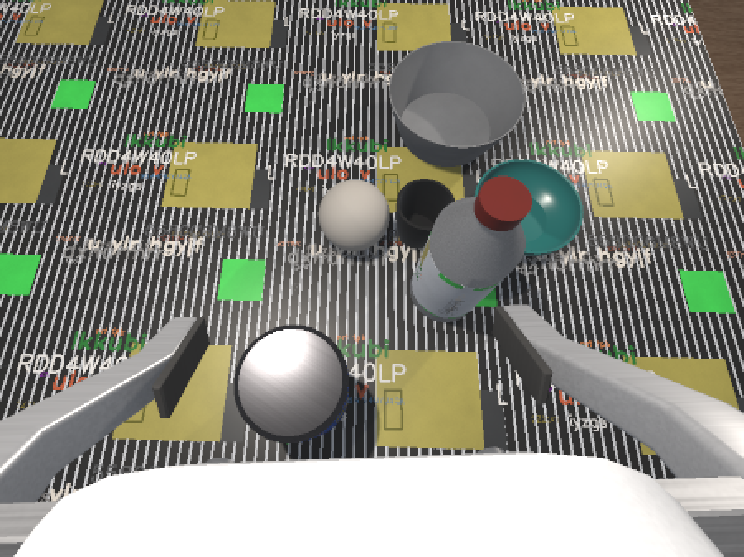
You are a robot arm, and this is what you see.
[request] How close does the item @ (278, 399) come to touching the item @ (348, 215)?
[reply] 9.4 centimeters
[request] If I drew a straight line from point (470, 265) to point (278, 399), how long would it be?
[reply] 14.9 centimeters
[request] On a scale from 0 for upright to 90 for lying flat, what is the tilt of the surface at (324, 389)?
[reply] 90 deg
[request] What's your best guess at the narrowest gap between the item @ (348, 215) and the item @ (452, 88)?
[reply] 6.6 centimeters
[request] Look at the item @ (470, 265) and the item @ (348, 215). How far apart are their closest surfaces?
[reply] 4.1 centimeters
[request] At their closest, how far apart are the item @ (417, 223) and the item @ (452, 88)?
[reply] 3.9 centimeters
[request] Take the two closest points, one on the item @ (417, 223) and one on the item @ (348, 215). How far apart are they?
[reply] 0.5 centimeters
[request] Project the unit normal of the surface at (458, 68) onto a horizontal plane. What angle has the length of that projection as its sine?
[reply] 72 deg
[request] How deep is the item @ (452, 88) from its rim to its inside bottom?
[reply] 5.3 centimeters
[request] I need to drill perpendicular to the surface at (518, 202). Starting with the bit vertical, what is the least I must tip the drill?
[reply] 0 deg
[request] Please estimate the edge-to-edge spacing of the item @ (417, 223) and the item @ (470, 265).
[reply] 0.9 centimeters
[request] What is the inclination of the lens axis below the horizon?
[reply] 70 deg
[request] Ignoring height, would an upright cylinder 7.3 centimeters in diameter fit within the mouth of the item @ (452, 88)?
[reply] yes
